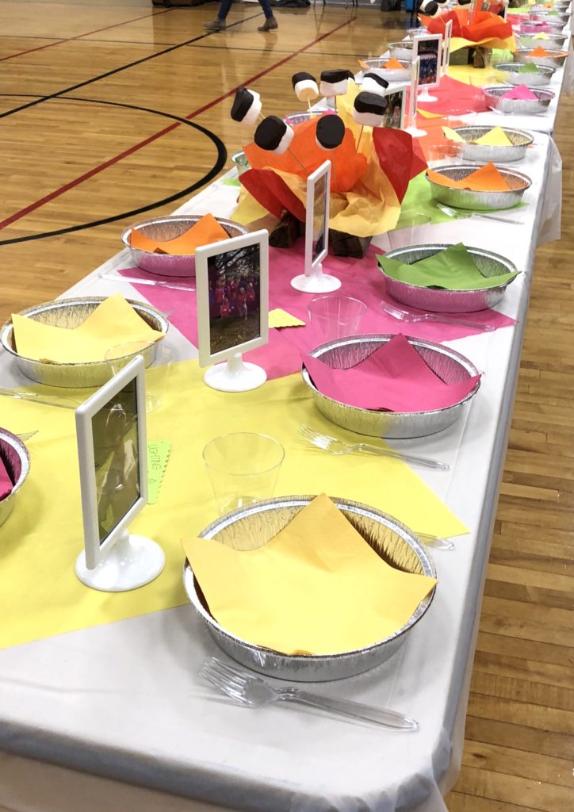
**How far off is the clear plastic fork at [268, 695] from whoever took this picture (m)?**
1.15 metres.

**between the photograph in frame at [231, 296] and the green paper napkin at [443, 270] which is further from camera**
The green paper napkin.

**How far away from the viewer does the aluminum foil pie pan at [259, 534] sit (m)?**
1.31 metres.

